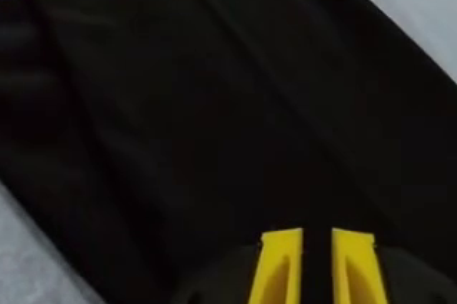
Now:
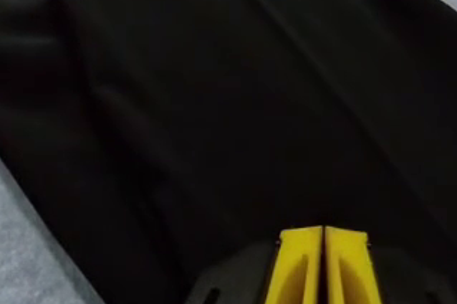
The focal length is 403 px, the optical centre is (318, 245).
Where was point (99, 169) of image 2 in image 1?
[108, 207]
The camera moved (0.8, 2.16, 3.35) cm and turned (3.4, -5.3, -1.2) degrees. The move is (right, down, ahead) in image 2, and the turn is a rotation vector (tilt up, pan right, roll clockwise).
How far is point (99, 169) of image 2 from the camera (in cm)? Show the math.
In image 1: (108, 207)
Lens distortion: too large to triangulate
Depth ≈ 14.8 cm
